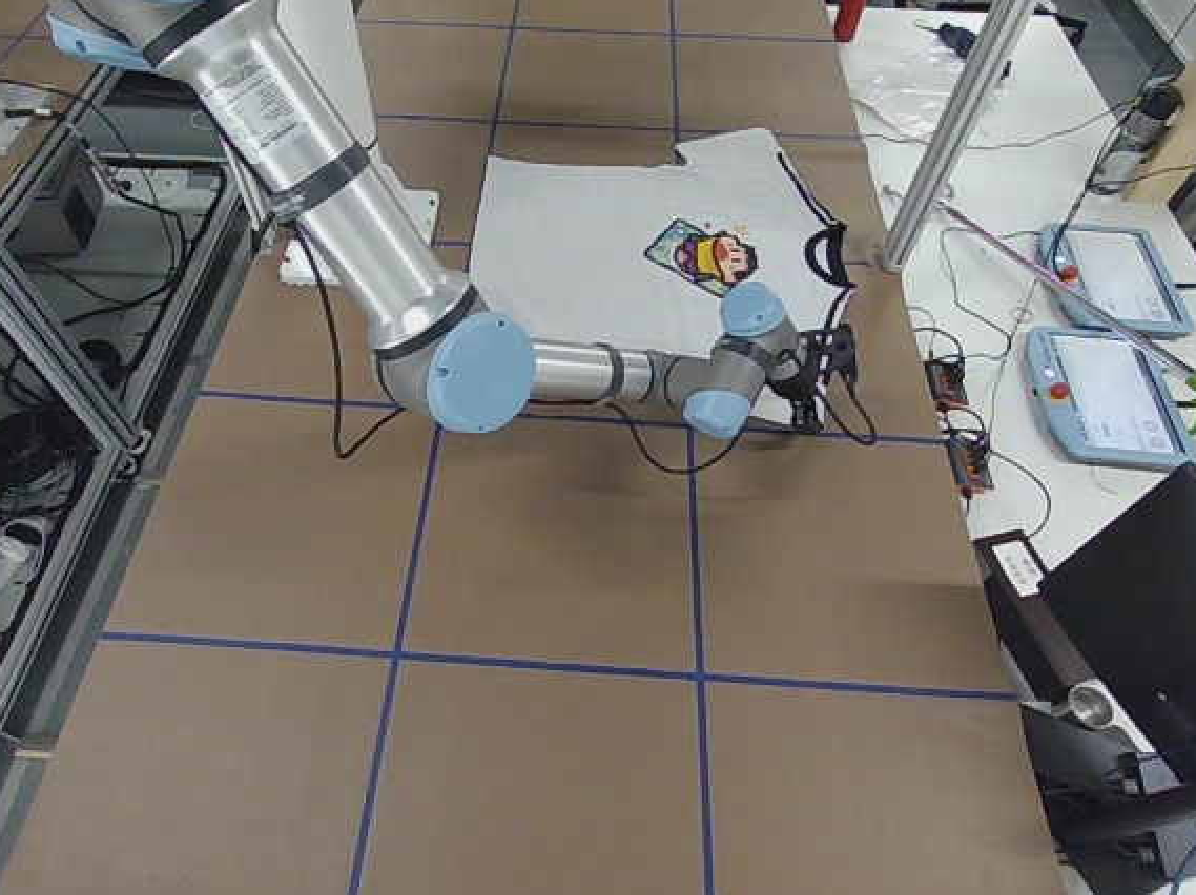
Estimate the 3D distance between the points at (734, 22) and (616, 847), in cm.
190.4
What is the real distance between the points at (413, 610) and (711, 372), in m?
0.510
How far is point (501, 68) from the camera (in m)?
1.835
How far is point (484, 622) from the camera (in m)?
1.050
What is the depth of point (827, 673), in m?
1.010
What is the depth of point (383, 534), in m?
1.125
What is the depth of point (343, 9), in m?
1.111
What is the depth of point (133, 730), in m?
0.965
